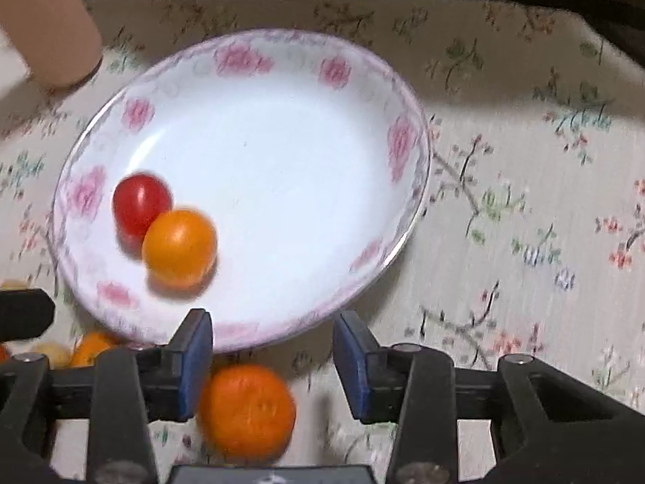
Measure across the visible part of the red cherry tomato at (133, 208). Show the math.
Physical size ~ 3.0 cm
Edge pixels: (117, 226), (158, 180)
Apparent size = sqrt((158 - 117)**2 + (226 - 180)**2) = 62 px
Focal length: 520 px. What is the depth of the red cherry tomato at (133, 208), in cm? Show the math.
Distance from the camera = focal length * physical size / apparent size = 520 * 3.0 / 62 = 25.2 cm
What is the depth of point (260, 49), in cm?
28.5
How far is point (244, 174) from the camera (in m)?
0.264
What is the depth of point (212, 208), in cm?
25.6
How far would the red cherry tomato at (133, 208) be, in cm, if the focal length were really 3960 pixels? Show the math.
Distance from the camera = focal length * physical size / apparent size = 3960 * 3.0 / 62 = 191.6 cm
